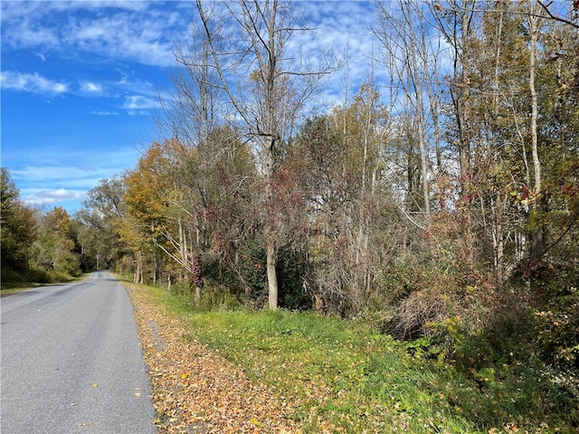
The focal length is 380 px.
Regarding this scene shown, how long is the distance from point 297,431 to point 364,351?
364 centimetres

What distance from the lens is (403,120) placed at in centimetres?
1975

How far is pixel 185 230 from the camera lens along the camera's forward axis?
2423 cm

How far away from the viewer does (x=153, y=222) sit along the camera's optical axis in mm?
29703

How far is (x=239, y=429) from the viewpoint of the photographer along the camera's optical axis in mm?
4445

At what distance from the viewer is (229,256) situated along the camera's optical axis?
15781 mm

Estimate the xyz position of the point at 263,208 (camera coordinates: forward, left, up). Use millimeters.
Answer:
(13367, 914, 305)

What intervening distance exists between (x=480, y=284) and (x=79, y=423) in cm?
739

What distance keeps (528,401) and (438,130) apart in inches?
351

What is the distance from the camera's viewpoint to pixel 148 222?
29984mm

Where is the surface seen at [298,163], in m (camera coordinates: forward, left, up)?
(13.23, -0.33, 1.89)

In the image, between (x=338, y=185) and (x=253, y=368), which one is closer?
(x=253, y=368)

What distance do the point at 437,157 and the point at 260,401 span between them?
942 cm

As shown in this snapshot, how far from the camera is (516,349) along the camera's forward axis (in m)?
6.01

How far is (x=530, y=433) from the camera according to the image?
4.13 m

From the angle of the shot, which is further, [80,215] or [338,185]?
[80,215]

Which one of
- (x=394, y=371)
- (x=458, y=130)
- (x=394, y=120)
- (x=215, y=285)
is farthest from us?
(x=394, y=120)

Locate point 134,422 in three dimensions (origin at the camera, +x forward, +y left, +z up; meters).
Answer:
(4.54, 1.87, -2.48)

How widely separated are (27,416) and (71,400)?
1.87ft

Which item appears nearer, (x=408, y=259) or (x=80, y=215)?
(x=408, y=259)

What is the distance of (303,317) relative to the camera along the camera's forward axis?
11.4 m

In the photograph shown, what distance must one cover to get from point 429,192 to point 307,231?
168 inches

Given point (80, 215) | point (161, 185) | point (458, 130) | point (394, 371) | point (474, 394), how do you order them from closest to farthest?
point (474, 394) → point (394, 371) → point (458, 130) → point (161, 185) → point (80, 215)
